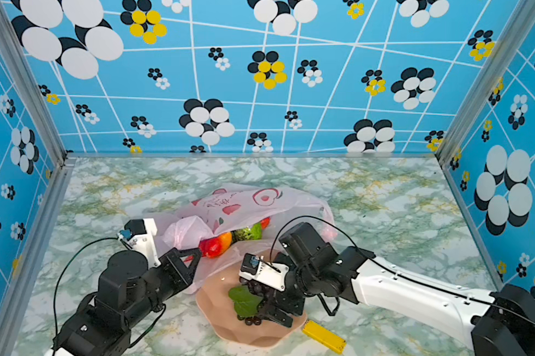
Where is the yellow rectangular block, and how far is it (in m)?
(330, 339), 0.868 m
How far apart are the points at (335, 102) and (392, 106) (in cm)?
16.2
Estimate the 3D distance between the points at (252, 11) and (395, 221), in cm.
65.0
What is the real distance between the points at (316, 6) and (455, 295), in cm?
70.4
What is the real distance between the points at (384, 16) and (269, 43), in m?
0.27
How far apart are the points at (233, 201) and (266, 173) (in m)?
0.29
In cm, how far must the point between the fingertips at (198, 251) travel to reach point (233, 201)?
20.9
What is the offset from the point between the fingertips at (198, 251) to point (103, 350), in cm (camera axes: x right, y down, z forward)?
-11.1, 10.1, -21.9
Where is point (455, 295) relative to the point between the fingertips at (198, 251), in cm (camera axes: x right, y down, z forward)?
33.8, 1.7, -25.4
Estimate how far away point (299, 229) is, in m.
0.69
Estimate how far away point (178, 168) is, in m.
1.20
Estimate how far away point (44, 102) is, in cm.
112.1
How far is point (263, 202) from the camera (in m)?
0.91
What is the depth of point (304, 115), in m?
1.16
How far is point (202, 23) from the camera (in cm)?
95.8
